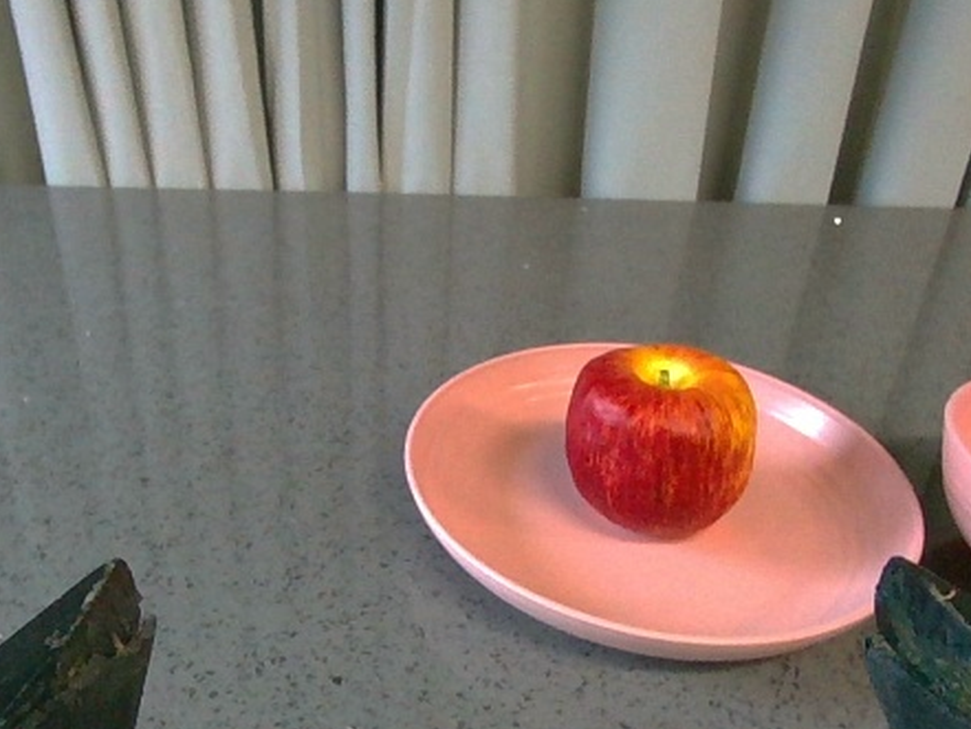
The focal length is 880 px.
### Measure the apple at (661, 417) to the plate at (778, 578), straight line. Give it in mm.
About 77 mm

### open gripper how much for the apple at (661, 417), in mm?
About 66 mm

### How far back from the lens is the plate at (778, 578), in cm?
About 31.8 cm

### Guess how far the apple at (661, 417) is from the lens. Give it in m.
About 0.303 m

